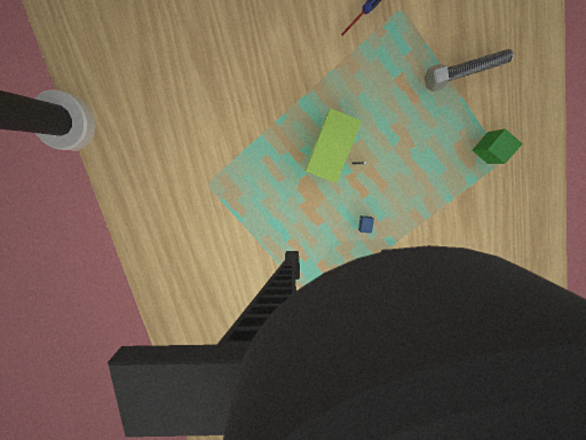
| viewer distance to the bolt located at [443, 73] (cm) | 38.3 |
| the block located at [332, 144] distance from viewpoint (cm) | 37.8 |
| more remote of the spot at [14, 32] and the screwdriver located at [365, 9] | spot at [14, 32] |
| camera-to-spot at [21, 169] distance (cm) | 122.3 |
